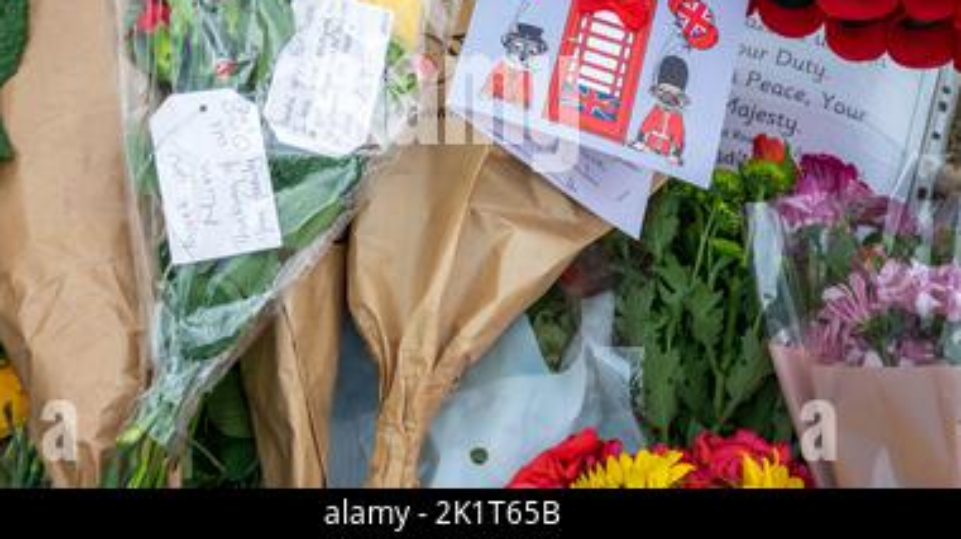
Camera-to-paper gift tag at pixel 213,178 range? I need it in meters. Roughly is fine.
1.4

From where this photo was taken, how far away is the point at 901,406? I need it in meters. Roughly is fine.
1.4

does the camera sit more than 3 metres from the greeting card at pixel 605,41
No.

distance from camera to the handwritten note at pixel 580,173? I need it in meters. Roughly is fine.
1.6

dist the greeting card at pixel 605,41 to the paper gift tag at pixel 213,178? I need it in meters. Roughly is fine.
0.3

So how far away from us is the point at 653,64 in this picture? I need it in meters. Roughly is fine.
1.6

